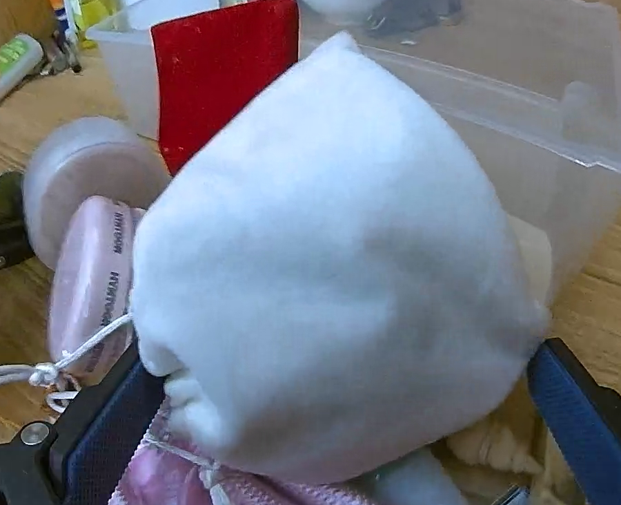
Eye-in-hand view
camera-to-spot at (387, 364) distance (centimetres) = 8.3
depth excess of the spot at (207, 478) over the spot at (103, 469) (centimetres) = 3.3
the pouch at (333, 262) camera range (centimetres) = 7.7
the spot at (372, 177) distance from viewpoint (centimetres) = 7.5
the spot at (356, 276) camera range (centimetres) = 7.7
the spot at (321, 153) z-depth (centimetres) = 7.7
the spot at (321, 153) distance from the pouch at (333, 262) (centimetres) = 2.0
